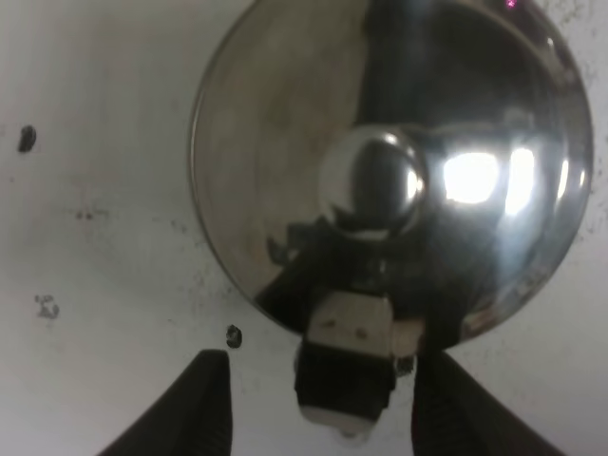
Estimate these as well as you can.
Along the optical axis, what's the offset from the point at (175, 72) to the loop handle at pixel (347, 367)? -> -3.5 inches
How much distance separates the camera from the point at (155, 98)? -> 8.0 inches
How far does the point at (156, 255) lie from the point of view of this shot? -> 8.5 inches
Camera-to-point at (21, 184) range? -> 8.8 inches
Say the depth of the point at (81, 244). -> 8.7 inches
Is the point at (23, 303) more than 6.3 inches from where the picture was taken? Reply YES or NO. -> YES
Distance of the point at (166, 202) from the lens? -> 8.3 inches
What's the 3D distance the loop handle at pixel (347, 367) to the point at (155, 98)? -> 5.2 inches
